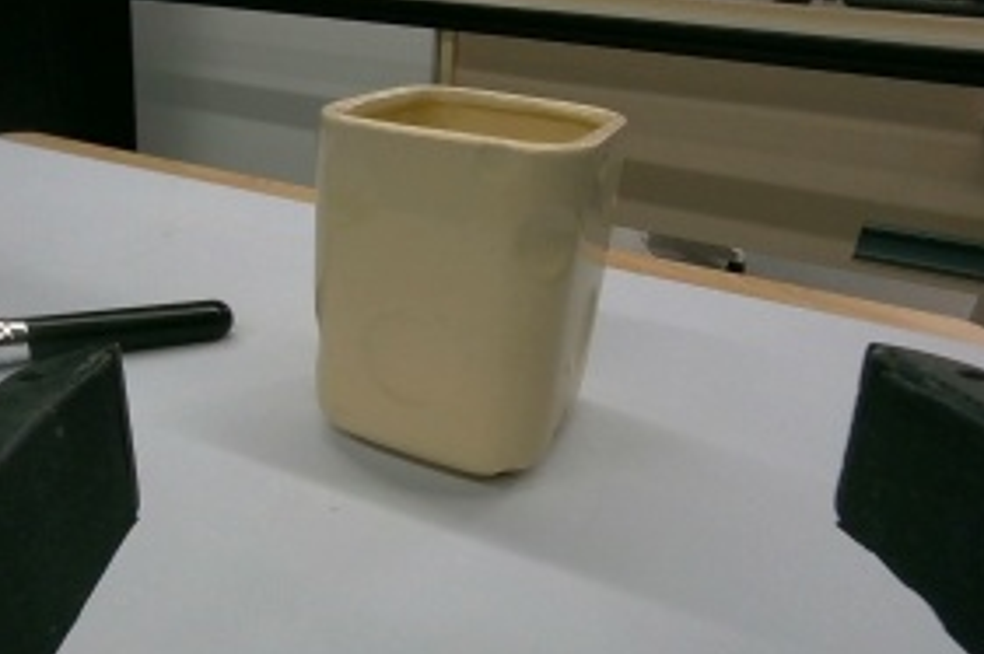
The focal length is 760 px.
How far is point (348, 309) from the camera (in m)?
0.232
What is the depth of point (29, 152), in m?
0.580
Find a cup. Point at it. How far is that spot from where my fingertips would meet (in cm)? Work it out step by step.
Where the fingertips would meet: pixel (479, 368), depth ≈ 11.2 cm
Cup: pixel (463, 274), depth ≈ 21.0 cm
Ahead = object depth − fingertip depth = 21.0 − 11.2 = 9.8 cm
Right of the fingertips ≈ 0.4 cm
Down from the fingertips ≈ -2.0 cm
Straight-line distance = √(ahead² + right² + down²) = √(9.8² + 0.4² + (-2.0)²) = 10.0 cm
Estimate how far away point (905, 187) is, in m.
1.231
